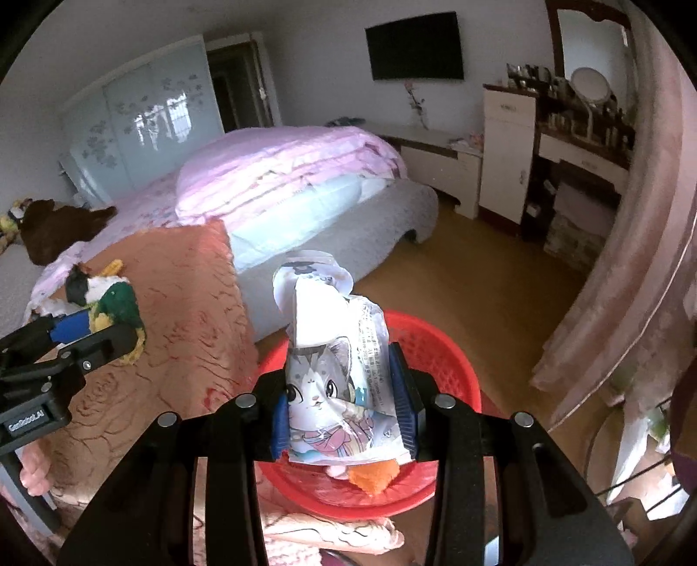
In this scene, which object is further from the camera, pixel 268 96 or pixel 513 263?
pixel 268 96

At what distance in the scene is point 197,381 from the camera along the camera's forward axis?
190mm

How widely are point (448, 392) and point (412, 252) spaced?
1048 millimetres

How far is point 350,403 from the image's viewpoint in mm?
83

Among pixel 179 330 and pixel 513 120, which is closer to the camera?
pixel 179 330

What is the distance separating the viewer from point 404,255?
1.22 metres

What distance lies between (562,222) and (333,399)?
4.700 ft

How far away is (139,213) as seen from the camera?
3.562ft

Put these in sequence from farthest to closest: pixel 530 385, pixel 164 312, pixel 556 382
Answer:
pixel 530 385
pixel 556 382
pixel 164 312

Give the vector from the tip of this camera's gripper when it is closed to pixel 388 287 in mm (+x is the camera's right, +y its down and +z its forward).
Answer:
(173, -35, 960)

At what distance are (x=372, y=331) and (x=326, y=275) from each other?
29 mm

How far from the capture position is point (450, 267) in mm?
1127

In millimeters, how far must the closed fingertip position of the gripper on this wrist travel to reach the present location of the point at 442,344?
143

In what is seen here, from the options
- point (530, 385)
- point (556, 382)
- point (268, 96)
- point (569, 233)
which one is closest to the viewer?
point (556, 382)

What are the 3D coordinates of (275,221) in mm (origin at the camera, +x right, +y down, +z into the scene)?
(-238, -219, 867)

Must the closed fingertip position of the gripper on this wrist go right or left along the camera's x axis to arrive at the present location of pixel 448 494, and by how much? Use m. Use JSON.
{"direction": "right", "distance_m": 0.021}

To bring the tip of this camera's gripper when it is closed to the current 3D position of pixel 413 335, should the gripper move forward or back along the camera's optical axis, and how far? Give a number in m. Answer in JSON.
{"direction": "forward", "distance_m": 0.140}

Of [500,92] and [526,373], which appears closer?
[526,373]

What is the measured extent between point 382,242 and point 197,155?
1210 millimetres

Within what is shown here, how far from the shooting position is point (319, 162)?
89.5 centimetres

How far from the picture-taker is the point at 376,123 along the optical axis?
207.8cm

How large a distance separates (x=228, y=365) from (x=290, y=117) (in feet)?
13.66

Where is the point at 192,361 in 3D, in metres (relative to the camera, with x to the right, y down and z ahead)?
(-0.136, 0.066, 0.202)

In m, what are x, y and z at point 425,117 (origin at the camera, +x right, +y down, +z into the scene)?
(0.567, -1.213, 1.584)

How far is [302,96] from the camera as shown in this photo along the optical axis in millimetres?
2870

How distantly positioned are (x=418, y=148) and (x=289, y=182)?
105.2 cm

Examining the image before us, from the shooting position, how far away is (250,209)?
81.8cm
